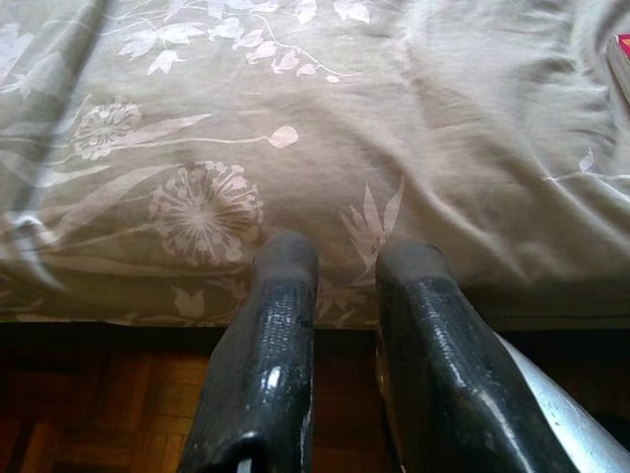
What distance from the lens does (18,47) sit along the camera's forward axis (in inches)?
14.20

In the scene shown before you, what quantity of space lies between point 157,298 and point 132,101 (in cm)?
16.8

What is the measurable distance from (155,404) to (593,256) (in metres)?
0.668

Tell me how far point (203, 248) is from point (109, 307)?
120mm

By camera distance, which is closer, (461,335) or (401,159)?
(461,335)

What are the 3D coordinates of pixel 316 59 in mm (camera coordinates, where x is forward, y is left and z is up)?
(334, -2, 153)

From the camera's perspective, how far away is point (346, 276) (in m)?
0.303

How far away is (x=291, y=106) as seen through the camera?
1.035 ft

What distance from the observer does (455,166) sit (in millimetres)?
285

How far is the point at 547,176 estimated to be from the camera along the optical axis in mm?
274

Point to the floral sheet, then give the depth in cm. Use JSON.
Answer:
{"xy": [325, 149], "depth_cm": 29.8}

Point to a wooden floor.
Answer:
(89, 393)

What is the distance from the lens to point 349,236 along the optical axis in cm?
29.0

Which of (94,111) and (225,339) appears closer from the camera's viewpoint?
(225,339)

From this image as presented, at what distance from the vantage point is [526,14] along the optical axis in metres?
0.335

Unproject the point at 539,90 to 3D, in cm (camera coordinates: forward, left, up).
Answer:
(30.3, -17.6, 11.7)

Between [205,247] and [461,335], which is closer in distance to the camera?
[461,335]

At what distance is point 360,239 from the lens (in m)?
0.289

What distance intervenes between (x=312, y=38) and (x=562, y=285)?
284mm
